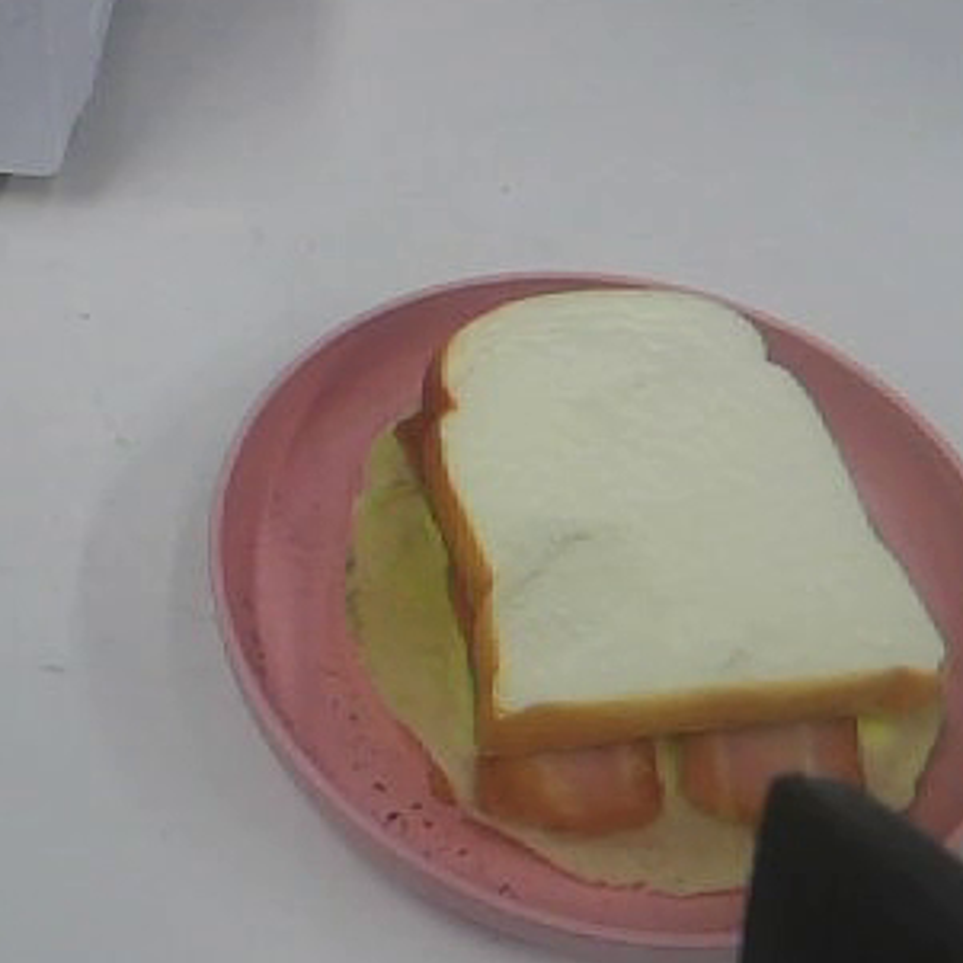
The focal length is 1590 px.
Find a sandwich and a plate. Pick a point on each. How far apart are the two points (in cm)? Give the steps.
Sandwich: at (619, 542), depth: about 38.7 cm
Plate: at (299, 459), depth: about 44.9 cm
Difference in the image plane: about 8.0 cm
Depth difference = 44.9 - 38.7 = 6.2 cm
Total distance = sqrt(difference in the image plane^2 + depth difference^2) = sqrt(8.0^2 + 6.2^2) = 10.1 cm
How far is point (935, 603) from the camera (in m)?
0.42
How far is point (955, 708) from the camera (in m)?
0.40
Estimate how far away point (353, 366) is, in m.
0.46
